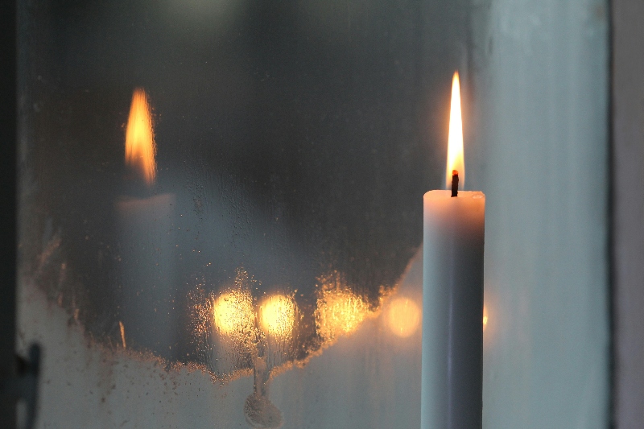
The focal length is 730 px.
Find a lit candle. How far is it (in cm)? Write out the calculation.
Location: (452, 294)
Endpoints: (452, 427), (456, 72)
Size in the image = √((456 - 452)² + (427 - 72)²) = 355 px
Actual size ≈ 12.7 cm
Distance = focal length · actual size / size in the image = 730 · 12.7 / 355 = 26.1 cm
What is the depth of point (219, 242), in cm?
38.1
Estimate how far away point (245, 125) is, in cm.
38.6
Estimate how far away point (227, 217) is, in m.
0.382
